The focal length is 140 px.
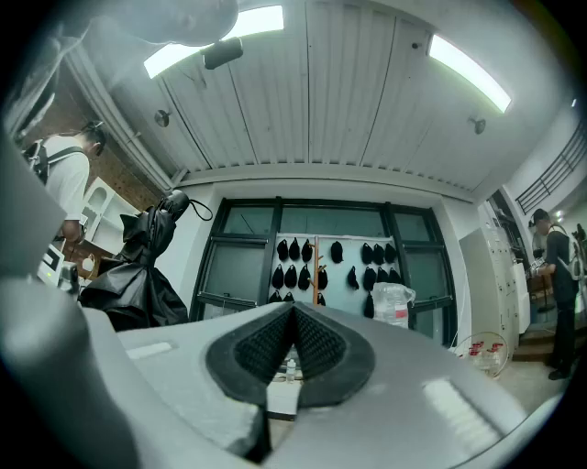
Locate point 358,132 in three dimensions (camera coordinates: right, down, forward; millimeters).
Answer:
(740, -1175, 1295)

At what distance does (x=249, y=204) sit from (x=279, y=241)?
0.845 m

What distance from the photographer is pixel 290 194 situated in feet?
6.497

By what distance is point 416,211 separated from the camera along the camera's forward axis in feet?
6.207

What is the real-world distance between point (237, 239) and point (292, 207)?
938 mm

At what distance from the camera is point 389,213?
71.32 inches

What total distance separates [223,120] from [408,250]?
2.851 meters

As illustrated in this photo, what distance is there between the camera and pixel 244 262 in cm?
166.5

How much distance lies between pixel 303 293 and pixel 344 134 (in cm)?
189.1

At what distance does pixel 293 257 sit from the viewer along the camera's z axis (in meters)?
1.668

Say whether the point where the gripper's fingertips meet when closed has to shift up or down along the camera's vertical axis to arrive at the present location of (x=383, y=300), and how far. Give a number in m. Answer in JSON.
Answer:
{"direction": "down", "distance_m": 0.440}

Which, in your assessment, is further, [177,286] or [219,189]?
[219,189]

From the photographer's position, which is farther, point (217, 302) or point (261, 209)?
point (261, 209)

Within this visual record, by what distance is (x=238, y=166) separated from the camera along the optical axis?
1.861 m

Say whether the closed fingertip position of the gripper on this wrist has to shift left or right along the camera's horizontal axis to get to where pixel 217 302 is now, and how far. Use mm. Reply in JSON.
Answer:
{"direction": "left", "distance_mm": 875}

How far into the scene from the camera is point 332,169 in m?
1.748

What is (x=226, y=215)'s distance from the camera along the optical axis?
2115mm

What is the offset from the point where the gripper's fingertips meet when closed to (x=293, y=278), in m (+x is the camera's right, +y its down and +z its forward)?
(0.003, 0.438, 1.438)

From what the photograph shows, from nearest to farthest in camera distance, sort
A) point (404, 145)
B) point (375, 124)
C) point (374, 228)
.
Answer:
point (375, 124)
point (404, 145)
point (374, 228)

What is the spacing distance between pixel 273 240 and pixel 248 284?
24.03 inches

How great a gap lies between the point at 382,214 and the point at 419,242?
2.239ft

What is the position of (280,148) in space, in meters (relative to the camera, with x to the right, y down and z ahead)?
(-0.167, -1.098, 1.601)

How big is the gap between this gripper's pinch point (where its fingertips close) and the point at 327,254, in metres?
1.640

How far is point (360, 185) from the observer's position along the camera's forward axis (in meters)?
1.711

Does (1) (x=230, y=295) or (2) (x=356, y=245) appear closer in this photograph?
(1) (x=230, y=295)

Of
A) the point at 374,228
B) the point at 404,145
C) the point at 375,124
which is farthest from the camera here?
the point at 374,228

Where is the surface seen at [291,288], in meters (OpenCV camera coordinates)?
(-0.025, 0.607, 1.528)
